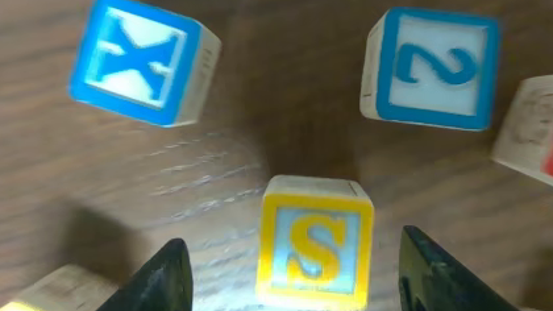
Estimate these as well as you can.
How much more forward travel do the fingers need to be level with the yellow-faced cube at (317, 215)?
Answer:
1.8 centimeters
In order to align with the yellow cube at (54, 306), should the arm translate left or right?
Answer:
left
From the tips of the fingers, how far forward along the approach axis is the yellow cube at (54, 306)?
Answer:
1.7 centimeters
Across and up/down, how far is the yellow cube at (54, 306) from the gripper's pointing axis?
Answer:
6.6 centimeters to the left, then 3.1 centimeters down
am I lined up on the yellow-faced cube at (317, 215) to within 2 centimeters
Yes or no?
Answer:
yes
